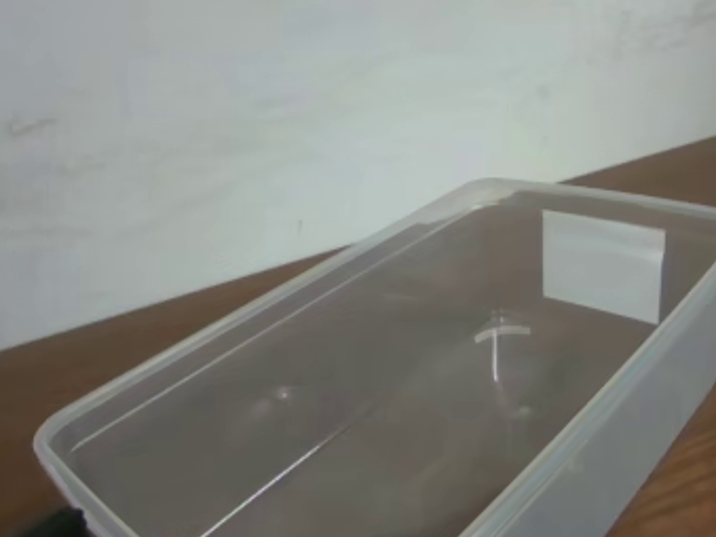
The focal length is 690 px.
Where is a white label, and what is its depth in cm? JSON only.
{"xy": [603, 258], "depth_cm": 42.5}
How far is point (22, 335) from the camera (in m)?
0.57
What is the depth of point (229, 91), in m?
0.57
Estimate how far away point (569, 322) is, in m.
0.46
